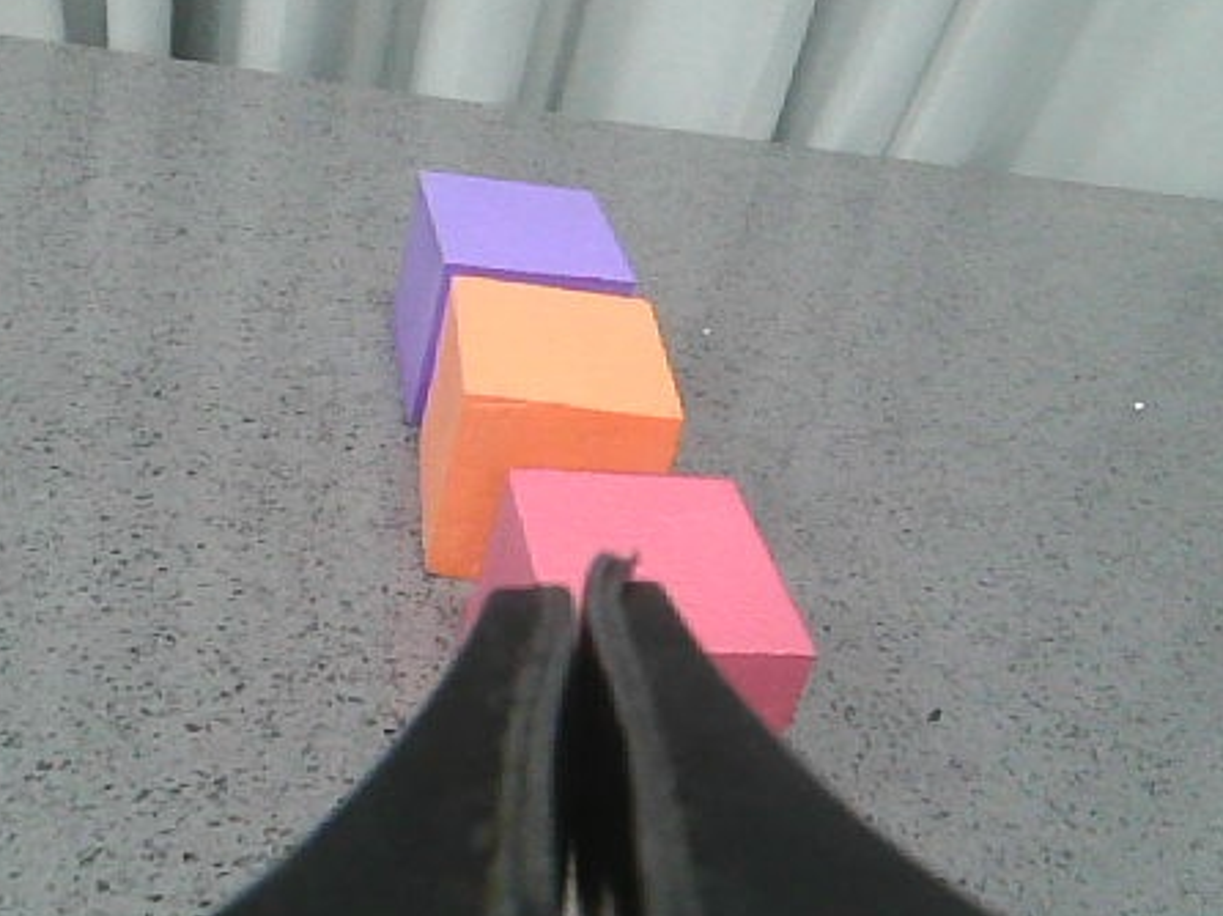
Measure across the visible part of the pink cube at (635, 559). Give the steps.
Actual span ≈ 7.3 cm
Opposite edges: (500, 507), (805, 624)
Apparent span = sqrt((805 - 500)^2 + (624 - 507)^2) = 327 px
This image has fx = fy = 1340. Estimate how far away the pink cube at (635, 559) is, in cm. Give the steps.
Distance = focal length * actual span / apparent span = 1340 * 7.3 / 327 = 29.9 cm
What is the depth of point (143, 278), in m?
0.454
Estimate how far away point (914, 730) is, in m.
0.360
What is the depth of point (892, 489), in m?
0.455
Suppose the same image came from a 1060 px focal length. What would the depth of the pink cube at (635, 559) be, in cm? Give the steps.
Distance = focal length * actual span / apparent span = 1060 * 7.3 / 327 = 23.7 cm
